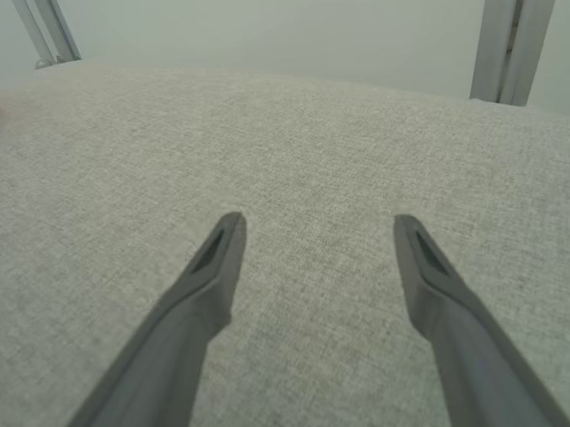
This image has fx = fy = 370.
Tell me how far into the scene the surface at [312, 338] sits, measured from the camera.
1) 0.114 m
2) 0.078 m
1

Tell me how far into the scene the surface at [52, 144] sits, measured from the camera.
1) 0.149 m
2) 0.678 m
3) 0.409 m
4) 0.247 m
4

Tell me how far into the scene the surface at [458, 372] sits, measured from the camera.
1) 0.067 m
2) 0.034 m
1

